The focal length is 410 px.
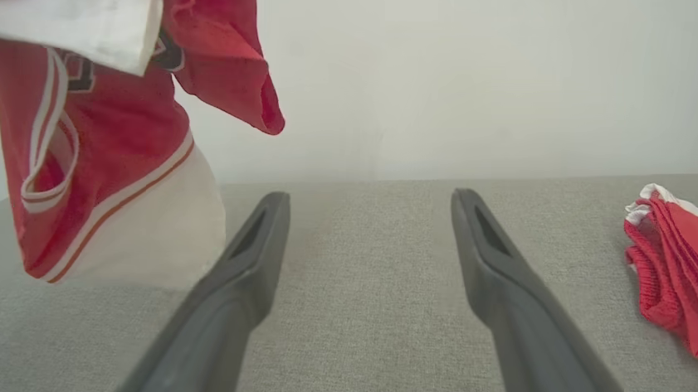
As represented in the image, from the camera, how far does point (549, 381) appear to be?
0.061m

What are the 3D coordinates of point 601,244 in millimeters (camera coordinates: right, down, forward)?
(224, 43, 341)

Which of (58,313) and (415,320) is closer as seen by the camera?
(415,320)

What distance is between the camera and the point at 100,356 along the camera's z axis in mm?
322

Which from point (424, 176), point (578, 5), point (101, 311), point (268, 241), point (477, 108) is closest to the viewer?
point (268, 241)

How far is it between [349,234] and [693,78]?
1.623ft

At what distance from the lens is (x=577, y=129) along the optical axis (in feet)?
1.812

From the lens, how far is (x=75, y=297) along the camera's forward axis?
385 mm

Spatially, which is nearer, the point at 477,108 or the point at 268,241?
the point at 268,241

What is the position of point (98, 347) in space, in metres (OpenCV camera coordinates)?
(-0.195, 0.118, 0.331)

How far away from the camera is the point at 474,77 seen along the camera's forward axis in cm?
55.2

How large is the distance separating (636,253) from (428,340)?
0.583 feet

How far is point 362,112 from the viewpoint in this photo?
0.618 meters

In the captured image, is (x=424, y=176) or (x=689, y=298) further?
(x=424, y=176)

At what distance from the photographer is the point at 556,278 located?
12.36 inches

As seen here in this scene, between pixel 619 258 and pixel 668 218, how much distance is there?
0.056 metres

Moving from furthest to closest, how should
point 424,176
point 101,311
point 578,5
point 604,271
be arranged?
point 424,176
point 578,5
point 101,311
point 604,271

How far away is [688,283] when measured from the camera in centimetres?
24.9

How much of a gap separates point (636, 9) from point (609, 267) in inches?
13.95

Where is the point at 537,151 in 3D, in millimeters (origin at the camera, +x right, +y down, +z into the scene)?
(282, -68, 583)

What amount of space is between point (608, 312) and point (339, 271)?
8.42 inches

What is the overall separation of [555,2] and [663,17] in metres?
0.134

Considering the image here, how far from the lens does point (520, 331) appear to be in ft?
0.229
